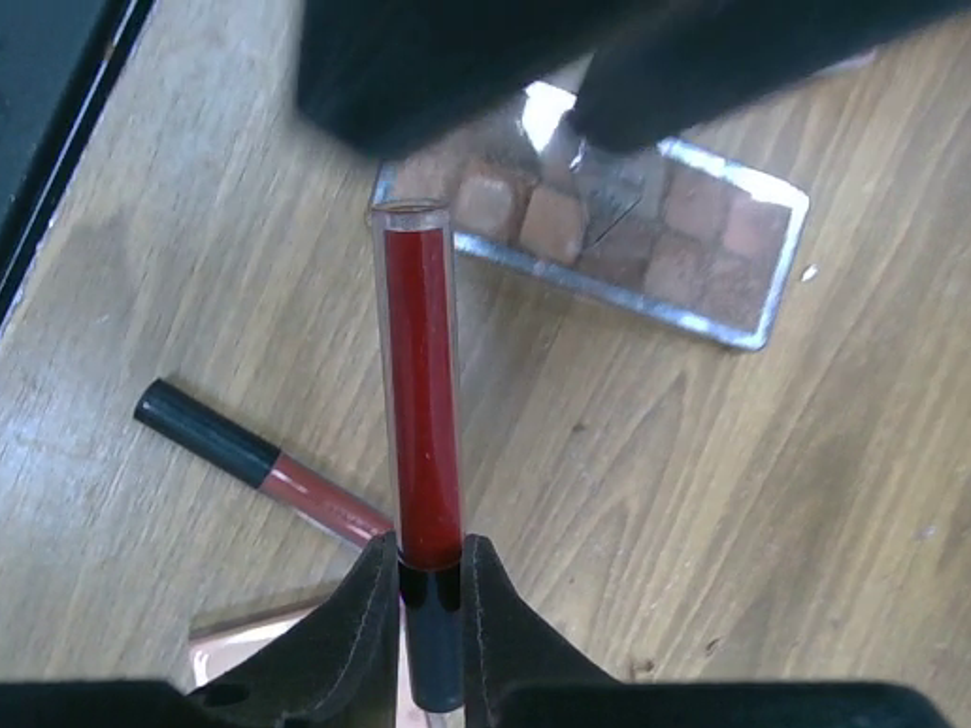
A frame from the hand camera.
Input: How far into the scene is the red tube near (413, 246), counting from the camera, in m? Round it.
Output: 0.11 meters.
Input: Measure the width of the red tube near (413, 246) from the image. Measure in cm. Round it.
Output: My estimate is 1 centimeter.
